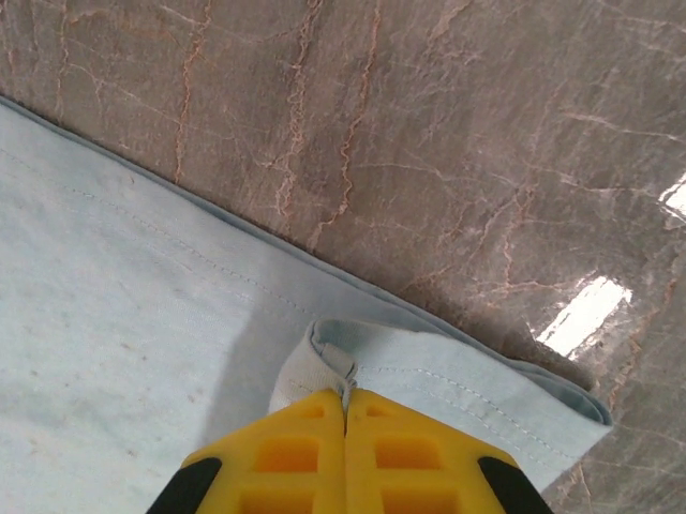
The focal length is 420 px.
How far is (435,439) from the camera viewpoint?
0.069 metres

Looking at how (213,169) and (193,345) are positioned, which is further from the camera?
(193,345)

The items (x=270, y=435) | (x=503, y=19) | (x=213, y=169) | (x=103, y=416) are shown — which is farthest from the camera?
(x=103, y=416)

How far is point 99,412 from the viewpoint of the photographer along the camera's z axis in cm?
15.9

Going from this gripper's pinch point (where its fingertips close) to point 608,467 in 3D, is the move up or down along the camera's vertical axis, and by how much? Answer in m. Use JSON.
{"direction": "down", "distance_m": 0.034}

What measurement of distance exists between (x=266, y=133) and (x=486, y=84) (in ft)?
0.187

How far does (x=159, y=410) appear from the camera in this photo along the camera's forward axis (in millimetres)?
154

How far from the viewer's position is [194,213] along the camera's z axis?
0.123 metres

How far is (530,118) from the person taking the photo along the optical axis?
10.2cm

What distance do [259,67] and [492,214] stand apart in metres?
0.071

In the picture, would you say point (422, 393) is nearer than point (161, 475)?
Yes

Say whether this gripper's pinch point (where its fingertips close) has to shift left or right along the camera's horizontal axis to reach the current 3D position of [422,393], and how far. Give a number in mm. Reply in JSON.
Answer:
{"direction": "right", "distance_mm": 23}

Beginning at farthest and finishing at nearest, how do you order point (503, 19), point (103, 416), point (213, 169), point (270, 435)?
point (103, 416) → point (213, 169) → point (503, 19) → point (270, 435)

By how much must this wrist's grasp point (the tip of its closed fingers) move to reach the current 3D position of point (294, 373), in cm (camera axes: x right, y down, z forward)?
(-1.4, -0.4, 1.6)

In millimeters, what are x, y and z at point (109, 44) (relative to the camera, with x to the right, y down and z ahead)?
(-63, -55, 110)

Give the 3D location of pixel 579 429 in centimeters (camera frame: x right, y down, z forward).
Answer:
(6.8, 5.2, 12.3)

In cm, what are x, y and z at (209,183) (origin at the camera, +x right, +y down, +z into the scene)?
(-3.9, -2.0, 12.0)

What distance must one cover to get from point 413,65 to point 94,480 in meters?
0.200

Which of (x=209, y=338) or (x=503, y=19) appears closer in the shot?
(x=503, y=19)

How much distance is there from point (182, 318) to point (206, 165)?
5.3 centimetres

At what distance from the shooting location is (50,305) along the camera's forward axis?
0.144 metres

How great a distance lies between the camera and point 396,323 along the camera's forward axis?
0.124m

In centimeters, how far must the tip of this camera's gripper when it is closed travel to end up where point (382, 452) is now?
2.4

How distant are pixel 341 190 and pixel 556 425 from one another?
0.309 feet

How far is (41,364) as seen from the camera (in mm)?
155

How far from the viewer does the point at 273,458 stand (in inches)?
2.79

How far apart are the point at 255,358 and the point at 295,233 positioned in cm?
4.7
